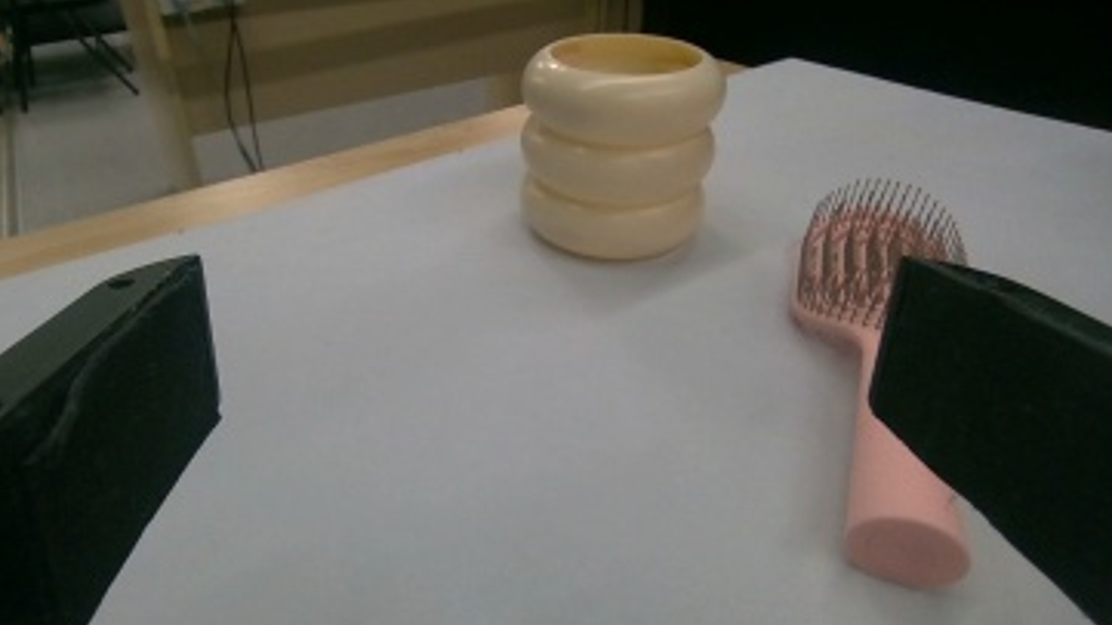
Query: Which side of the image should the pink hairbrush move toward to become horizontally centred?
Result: left
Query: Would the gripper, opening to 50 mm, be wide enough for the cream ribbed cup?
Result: no
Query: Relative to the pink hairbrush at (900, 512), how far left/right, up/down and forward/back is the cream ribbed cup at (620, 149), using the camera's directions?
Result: 51 mm left, 129 mm up, 135 mm forward
